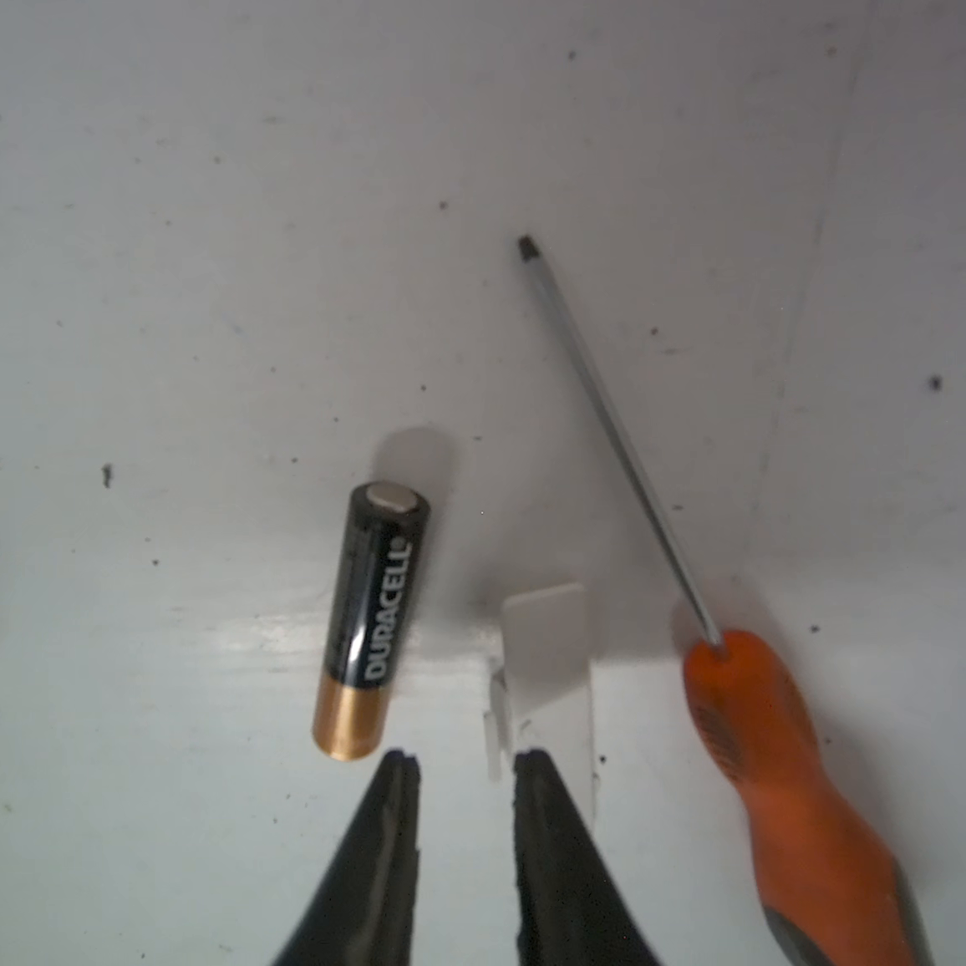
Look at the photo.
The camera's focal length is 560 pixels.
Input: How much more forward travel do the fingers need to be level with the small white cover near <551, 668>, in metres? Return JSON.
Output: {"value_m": 0.023}
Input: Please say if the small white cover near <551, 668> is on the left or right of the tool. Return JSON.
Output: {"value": "right"}
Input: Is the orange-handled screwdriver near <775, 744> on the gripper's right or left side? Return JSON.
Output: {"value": "right"}
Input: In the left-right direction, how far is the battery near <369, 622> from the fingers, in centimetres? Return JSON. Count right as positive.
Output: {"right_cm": -1.5}
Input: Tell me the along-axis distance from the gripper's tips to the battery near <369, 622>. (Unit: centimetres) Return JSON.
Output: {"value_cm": 1.3}
